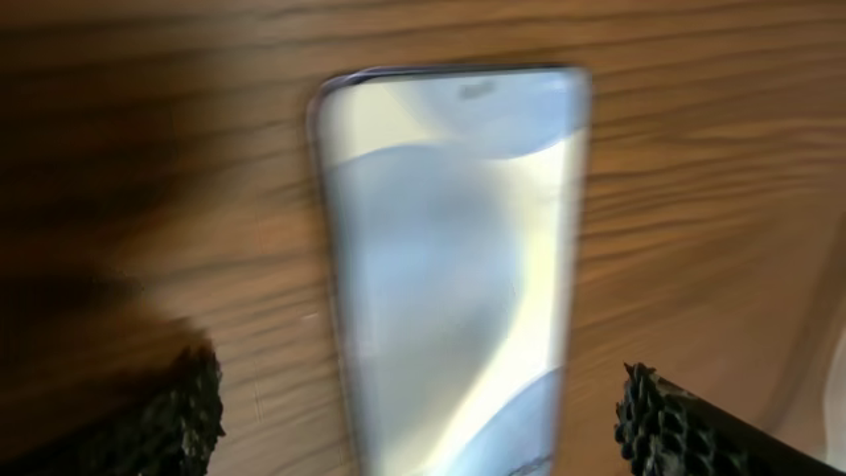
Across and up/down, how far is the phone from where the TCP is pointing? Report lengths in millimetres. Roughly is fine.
10 millimeters right / 15 millimeters up
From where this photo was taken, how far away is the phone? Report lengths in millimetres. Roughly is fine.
about 123 millimeters
